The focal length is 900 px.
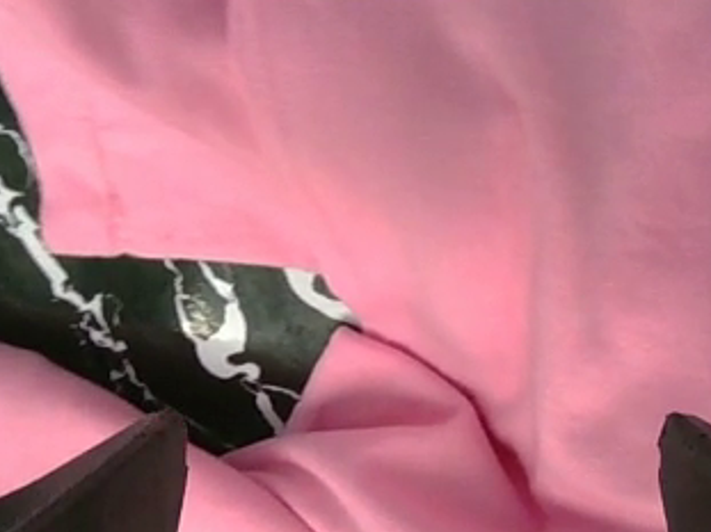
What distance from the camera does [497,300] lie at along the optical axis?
0.188 m

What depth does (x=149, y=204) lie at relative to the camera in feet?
0.776

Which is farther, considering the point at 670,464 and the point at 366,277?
the point at 366,277

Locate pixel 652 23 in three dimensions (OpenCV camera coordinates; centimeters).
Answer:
(5.3, -4.3, 15.9)

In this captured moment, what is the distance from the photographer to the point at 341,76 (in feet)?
0.569

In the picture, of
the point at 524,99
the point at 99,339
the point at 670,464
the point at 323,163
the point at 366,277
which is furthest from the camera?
the point at 99,339

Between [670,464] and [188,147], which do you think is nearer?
[670,464]

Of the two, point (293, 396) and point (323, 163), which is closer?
point (323, 163)

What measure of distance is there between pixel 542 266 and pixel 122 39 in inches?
3.64

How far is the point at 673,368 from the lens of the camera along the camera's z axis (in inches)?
6.71

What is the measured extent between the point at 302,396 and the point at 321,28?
0.368 feet

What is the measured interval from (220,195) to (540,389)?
97 mm

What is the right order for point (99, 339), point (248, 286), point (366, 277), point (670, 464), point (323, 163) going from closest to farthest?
point (670, 464), point (323, 163), point (366, 277), point (248, 286), point (99, 339)

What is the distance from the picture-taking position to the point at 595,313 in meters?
0.169

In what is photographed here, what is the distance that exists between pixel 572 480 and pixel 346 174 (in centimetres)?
7.9

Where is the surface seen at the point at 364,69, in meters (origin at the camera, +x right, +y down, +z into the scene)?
(0.002, -0.037, 0.172)

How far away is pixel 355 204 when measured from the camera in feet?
0.624

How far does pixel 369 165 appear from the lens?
182 mm

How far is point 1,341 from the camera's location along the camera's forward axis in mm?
272

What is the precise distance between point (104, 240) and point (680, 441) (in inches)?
6.46

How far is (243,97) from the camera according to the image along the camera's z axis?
0.597 feet

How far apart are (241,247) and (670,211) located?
0.375 ft

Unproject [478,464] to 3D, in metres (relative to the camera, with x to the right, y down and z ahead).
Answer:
(0.030, 0.048, 0.211)
